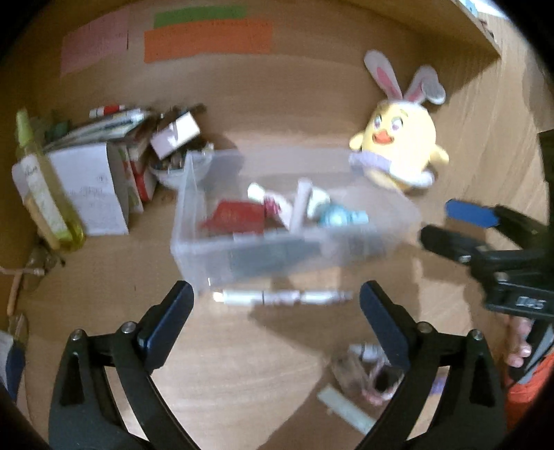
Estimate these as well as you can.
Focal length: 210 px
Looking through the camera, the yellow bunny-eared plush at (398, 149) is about 29.8 centimeters away.
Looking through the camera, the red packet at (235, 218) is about 21.7 centimeters away.
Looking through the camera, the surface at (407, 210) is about 22.5 centimeters away.
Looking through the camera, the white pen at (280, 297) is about 19.9 centimeters away.
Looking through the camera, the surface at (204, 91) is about 28.8 centimeters away.
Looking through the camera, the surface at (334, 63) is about 29.8 centimeters away.
